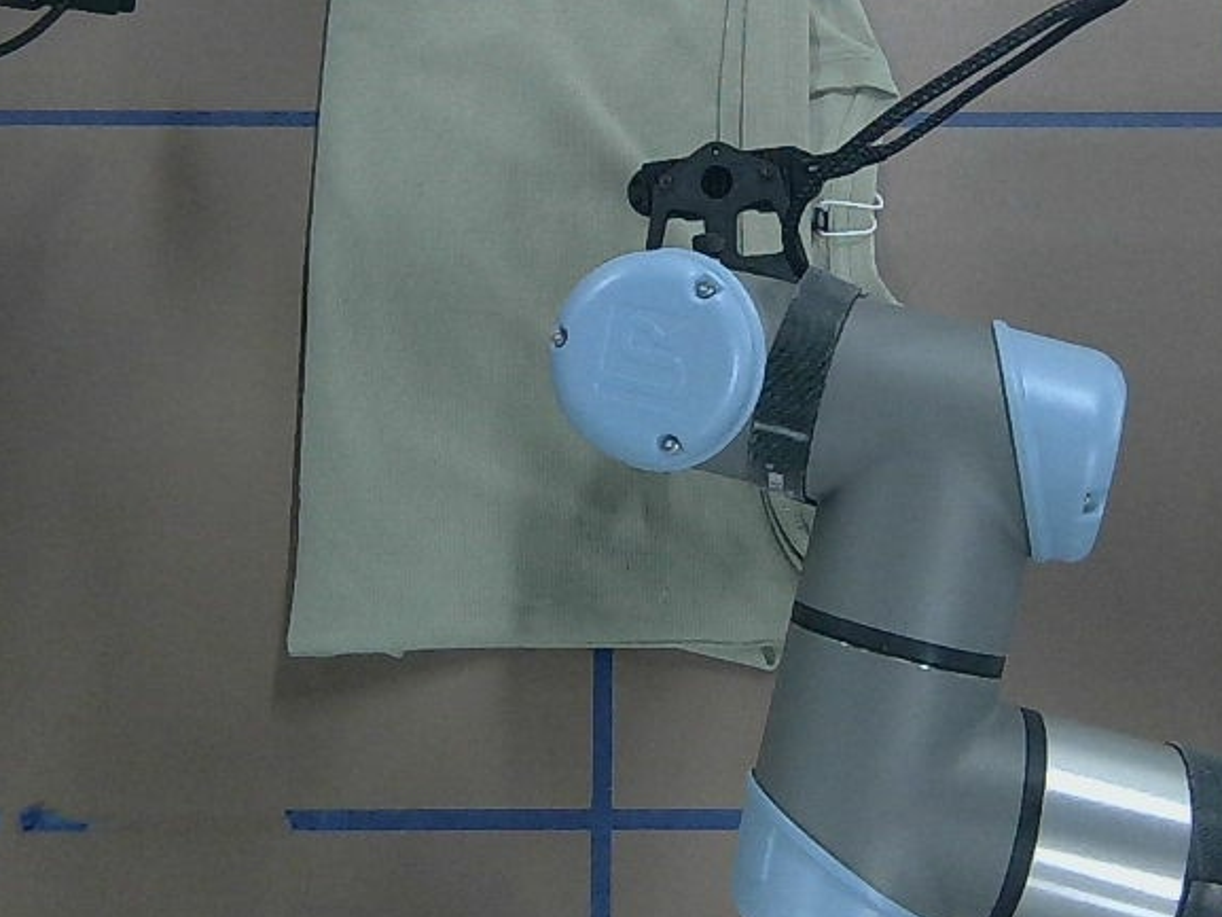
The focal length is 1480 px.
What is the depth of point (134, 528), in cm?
80.7
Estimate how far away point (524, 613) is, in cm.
78.1
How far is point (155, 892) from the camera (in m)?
0.739
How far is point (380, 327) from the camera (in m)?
0.836
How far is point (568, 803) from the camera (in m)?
0.761
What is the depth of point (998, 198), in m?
0.886
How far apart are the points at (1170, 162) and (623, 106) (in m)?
0.331
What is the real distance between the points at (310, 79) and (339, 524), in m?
0.283
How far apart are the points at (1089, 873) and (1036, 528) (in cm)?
11.0
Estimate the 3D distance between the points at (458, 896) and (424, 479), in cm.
21.1
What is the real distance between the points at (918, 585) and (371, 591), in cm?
36.8
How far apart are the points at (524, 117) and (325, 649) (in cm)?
32.9
